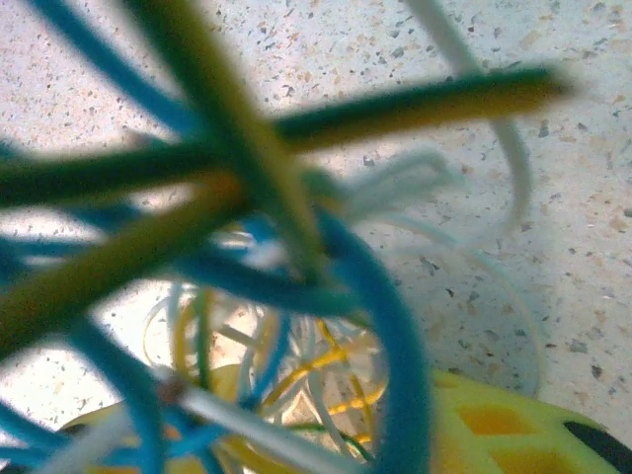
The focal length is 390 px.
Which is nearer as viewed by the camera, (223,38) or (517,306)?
(517,306)

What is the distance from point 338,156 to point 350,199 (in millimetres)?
15

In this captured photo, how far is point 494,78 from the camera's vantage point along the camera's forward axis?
4.03 inches

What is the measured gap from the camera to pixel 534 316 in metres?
0.09

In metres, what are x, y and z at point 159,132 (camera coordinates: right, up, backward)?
(-0.062, 0.043, -0.152)

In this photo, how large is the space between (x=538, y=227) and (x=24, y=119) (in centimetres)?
23.4

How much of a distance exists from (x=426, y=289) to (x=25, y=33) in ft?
0.84

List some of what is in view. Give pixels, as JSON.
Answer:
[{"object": "cables", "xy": [296, 286]}]

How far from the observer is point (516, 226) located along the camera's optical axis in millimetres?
93

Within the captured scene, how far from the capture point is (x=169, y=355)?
12.7 centimetres

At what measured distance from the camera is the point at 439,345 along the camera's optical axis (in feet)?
0.31

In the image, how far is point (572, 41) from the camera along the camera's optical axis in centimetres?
9.6

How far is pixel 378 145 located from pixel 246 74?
0.199 feet

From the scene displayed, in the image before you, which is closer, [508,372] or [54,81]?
[508,372]

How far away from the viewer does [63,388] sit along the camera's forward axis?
14.4cm

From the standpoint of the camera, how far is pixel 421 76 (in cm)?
11.1

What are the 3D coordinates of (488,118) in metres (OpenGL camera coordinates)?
(0.045, 0.032, -0.101)
